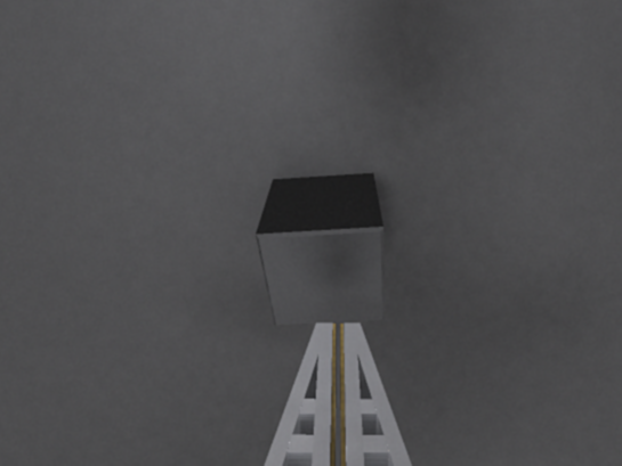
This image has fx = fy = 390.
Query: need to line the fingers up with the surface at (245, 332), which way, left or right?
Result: Left.
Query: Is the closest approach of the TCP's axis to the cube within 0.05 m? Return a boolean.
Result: True
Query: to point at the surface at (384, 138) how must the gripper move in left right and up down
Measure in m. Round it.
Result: Right by 0.01 m; up by 0.04 m.
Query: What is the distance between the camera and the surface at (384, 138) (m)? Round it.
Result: 0.12 m.
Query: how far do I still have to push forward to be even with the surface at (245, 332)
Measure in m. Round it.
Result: 0.05 m.
